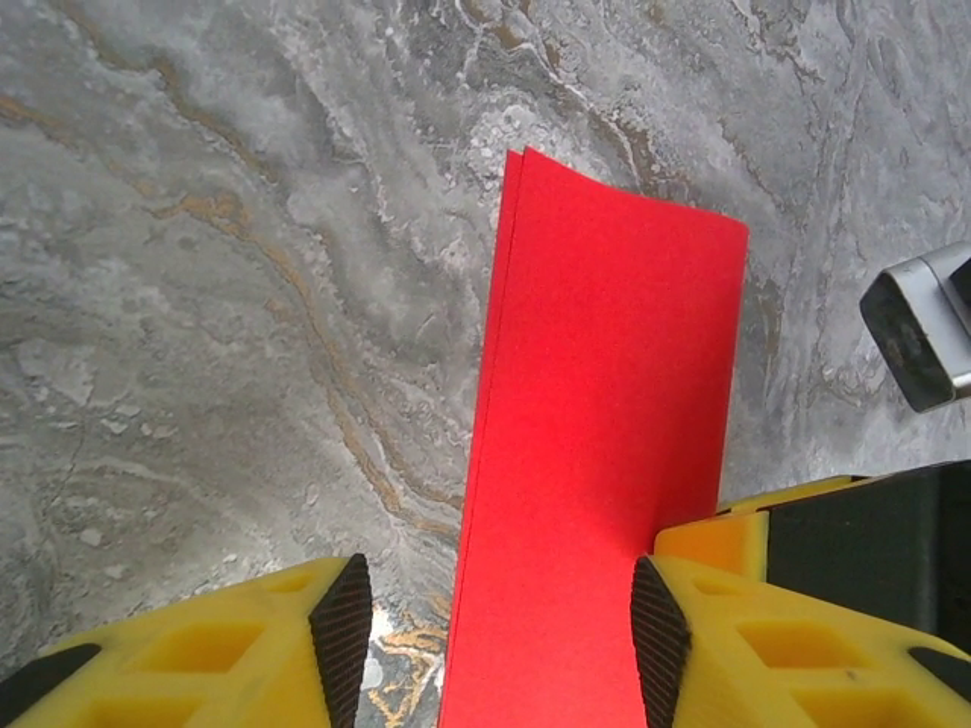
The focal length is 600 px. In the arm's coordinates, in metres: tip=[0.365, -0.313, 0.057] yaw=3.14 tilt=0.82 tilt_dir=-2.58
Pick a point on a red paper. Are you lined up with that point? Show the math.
Red paper: pixel (609, 352)
Going straight down, the gripper lands at: (372, 528)
Error right in the image ≈ 0.074 m
Error up in the image ≈ 0.035 m
Image right, in the arm's axes = (cos(yaw), sin(yaw)) = (cos(3.14), sin(3.14)) = (-1.000, 0.002)
Image up, in the arm's axes = (-sin(yaw), cos(yaw)) = (-0.002, -1.000)
Move = error right * image right + error up * image up = 0.074 * (-1.000, 0.002) + 0.035 * (-0.002, -1.000) = (-0.074, -0.035) m
Goal = tip + move = (0.365, -0.313) + (-0.074, -0.035) = (0.291, -0.348) m
Distance to move = sqrt((-0.074)^2 + (-0.035)^2) = 0.082 m
Lined up (within 0.02 m)? 0.082 >= 0.02, so no
